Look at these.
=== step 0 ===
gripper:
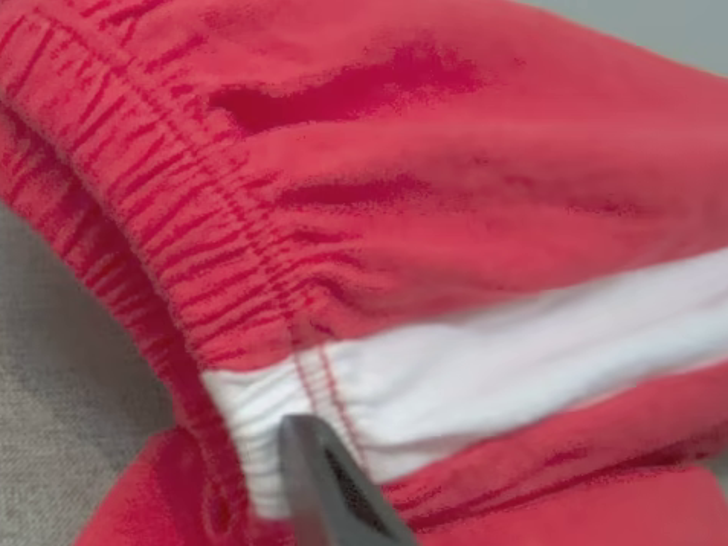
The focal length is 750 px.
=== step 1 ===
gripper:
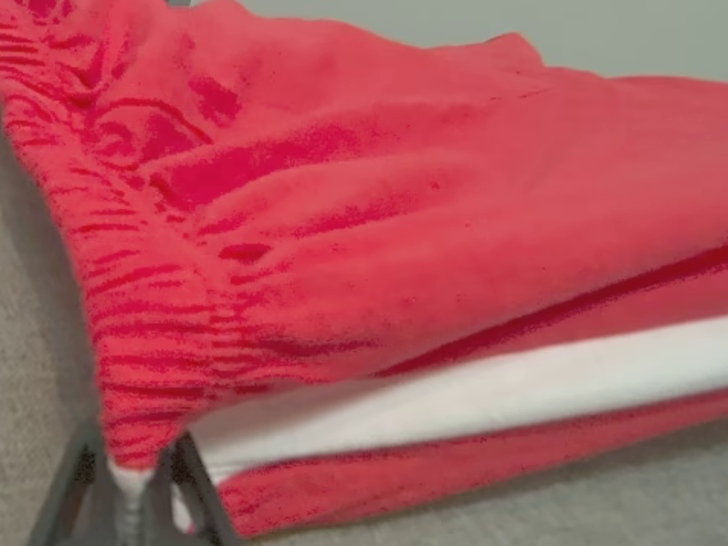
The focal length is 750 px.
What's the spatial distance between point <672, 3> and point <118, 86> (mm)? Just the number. 732
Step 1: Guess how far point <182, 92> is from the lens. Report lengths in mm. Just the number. 171
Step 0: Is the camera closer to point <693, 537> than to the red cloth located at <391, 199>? nope
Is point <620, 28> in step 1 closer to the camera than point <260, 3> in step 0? nope
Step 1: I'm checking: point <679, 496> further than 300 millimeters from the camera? nope
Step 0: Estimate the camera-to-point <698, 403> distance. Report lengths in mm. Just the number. 164
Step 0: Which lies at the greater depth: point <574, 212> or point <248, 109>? point <574, 212>
